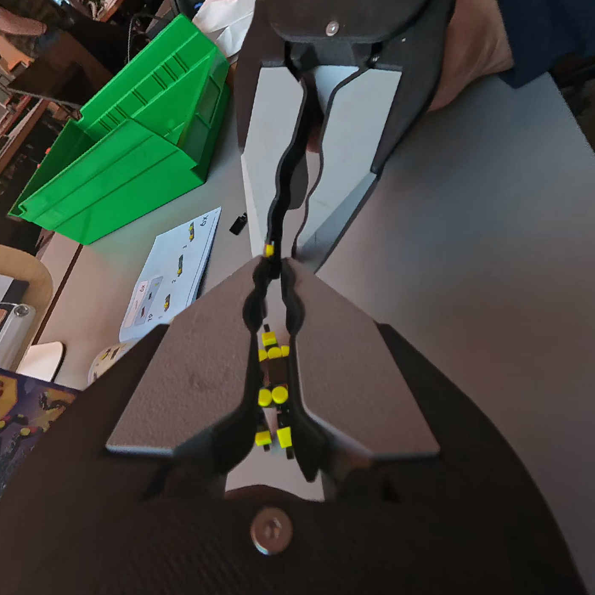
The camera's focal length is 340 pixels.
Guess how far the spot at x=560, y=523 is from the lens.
12.3 centimetres
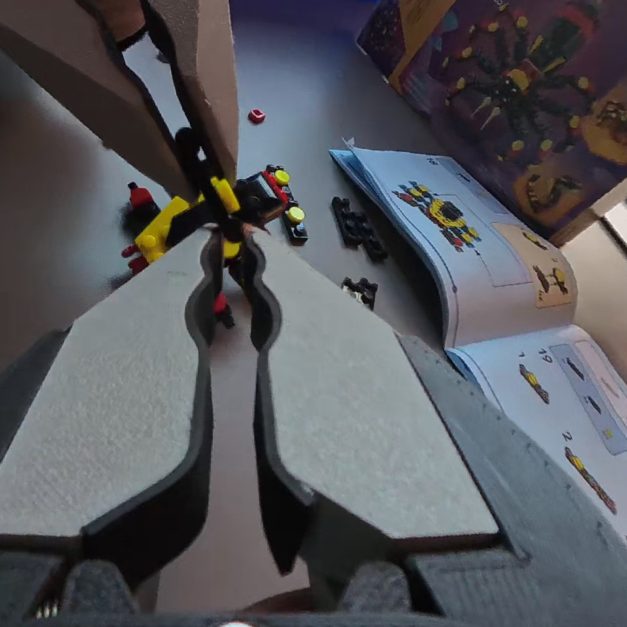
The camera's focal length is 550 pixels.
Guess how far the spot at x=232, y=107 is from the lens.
12.7 centimetres
